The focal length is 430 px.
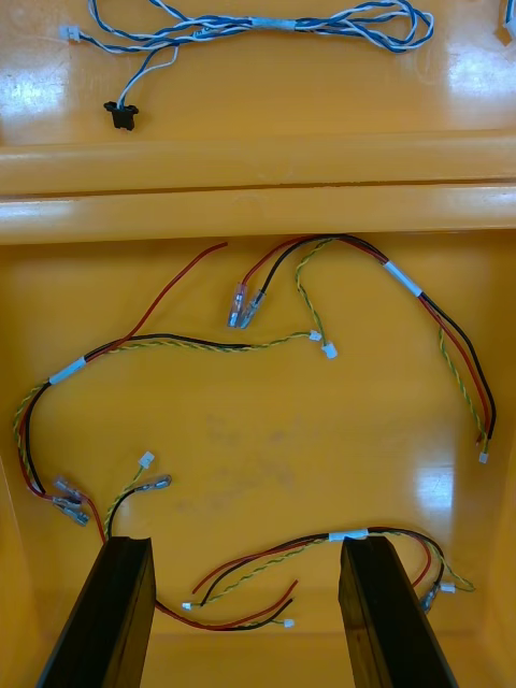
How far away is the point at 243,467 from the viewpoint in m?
0.247

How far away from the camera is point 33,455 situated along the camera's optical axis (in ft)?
0.804

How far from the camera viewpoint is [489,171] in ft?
0.458

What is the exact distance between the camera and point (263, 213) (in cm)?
14.3

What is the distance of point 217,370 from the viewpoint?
0.229 metres

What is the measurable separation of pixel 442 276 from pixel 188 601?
256 mm

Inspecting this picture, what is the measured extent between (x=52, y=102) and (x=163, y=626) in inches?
12.56

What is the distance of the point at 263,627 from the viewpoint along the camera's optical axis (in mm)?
284

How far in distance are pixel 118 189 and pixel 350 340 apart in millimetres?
137

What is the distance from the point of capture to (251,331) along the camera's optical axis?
0.728 feet

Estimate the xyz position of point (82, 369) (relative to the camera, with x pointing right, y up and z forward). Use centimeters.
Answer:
(-9.0, -1.4, 22.8)

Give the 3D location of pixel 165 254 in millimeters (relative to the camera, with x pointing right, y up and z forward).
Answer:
(-41, 44, 210)

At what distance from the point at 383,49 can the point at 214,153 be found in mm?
106

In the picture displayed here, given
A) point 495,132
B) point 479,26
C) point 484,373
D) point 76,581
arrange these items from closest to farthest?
point 495,132
point 479,26
point 484,373
point 76,581

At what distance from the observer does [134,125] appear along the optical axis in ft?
0.630

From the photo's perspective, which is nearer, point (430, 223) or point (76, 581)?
point (430, 223)

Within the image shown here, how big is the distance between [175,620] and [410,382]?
223 mm

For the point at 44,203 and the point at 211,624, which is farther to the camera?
the point at 211,624

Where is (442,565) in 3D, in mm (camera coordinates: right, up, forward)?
(125, -143, 270)

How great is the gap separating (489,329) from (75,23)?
0.798 ft

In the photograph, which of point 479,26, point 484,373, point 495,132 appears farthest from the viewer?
point 484,373

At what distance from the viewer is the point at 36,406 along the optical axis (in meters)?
0.235

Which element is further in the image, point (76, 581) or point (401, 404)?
point (76, 581)
